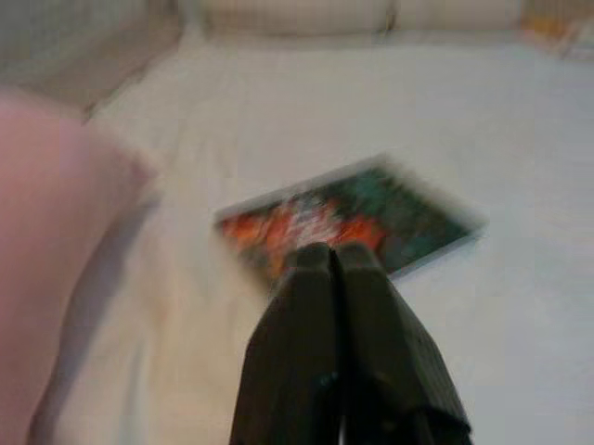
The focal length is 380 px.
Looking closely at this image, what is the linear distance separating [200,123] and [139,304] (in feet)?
1.160

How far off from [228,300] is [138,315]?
0.067 m

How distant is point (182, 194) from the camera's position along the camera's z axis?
0.415 metres

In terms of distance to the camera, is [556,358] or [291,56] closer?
[556,358]

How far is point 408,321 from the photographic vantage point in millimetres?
67

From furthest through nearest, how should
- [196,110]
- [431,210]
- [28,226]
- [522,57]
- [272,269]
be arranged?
[522,57] → [196,110] → [431,210] → [272,269] → [28,226]

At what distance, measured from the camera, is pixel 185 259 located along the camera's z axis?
331 mm

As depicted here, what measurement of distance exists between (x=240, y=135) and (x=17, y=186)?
1.142 ft

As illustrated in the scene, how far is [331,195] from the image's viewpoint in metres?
0.398

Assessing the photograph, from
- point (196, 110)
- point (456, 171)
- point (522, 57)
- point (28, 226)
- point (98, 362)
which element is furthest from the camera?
point (522, 57)

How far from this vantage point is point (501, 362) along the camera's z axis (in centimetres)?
25.4

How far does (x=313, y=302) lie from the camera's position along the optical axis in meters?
0.068

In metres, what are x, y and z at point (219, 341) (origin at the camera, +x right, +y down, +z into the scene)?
(-0.057, 0.083, 0.265)

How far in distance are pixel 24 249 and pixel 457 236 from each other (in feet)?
1.076

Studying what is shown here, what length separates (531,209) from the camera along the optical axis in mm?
397

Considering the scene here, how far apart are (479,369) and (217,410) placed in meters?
0.169

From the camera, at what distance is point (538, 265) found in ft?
1.080

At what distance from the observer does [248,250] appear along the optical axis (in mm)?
333

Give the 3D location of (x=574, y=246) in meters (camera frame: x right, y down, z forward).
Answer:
(0.252, 0.021, 0.351)

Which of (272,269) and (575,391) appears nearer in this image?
(575,391)

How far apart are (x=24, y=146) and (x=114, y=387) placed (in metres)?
0.163

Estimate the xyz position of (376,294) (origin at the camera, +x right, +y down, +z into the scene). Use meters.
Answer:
(0.014, 0.013, 0.071)

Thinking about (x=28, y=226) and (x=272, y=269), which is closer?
(x=28, y=226)
